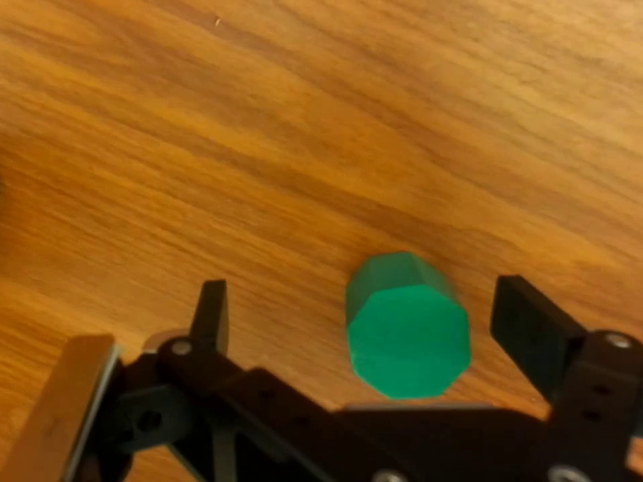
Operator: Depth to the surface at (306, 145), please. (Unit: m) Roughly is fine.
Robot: about 0.19 m
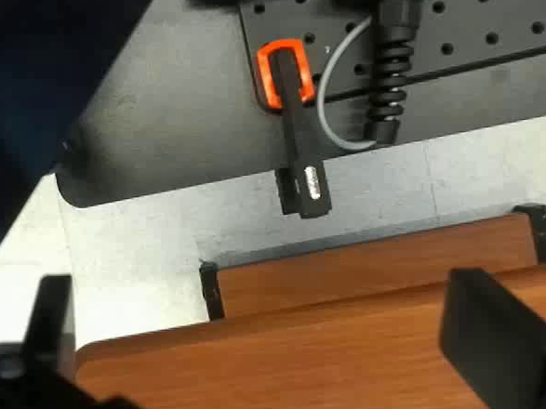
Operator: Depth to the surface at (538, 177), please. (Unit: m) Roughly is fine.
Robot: about 1.21 m
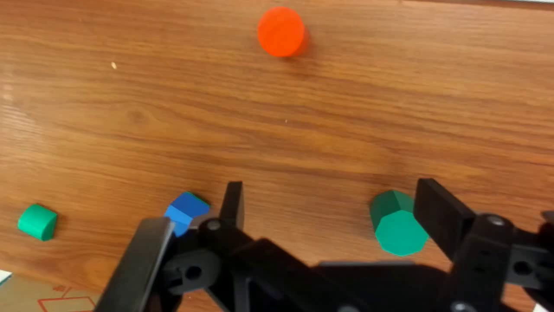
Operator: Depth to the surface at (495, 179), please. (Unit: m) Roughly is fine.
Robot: about 0.27 m
